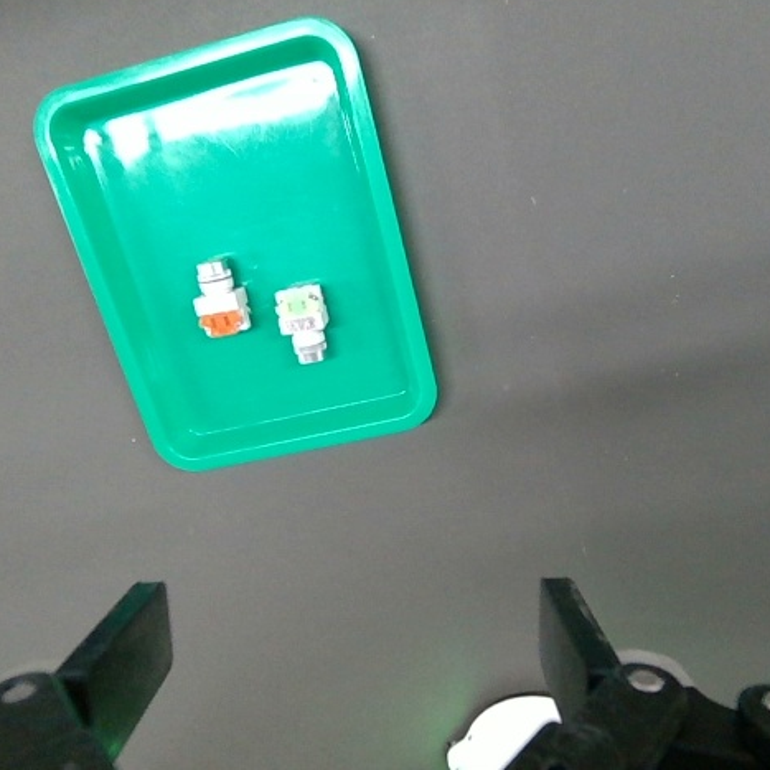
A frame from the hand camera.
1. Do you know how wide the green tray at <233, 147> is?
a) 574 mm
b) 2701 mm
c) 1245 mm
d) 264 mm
d)
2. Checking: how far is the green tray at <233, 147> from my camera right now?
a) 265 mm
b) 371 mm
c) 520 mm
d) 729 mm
c)
